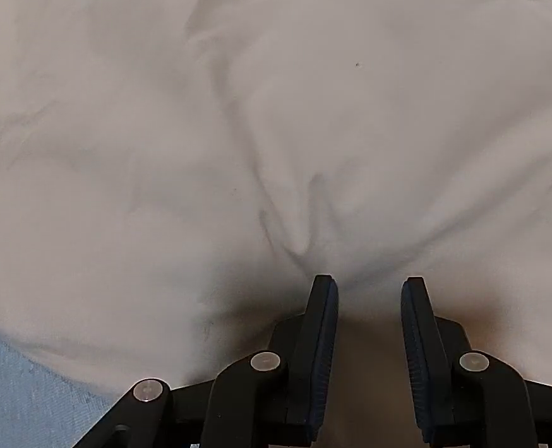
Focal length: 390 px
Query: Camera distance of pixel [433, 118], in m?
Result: 0.127 m
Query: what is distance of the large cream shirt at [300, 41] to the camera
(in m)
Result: 0.141 m
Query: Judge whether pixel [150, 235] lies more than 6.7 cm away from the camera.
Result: Yes
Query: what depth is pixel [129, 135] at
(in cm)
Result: 14.2 cm
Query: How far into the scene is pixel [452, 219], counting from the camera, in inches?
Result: 4.9 in
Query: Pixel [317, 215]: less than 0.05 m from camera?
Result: No
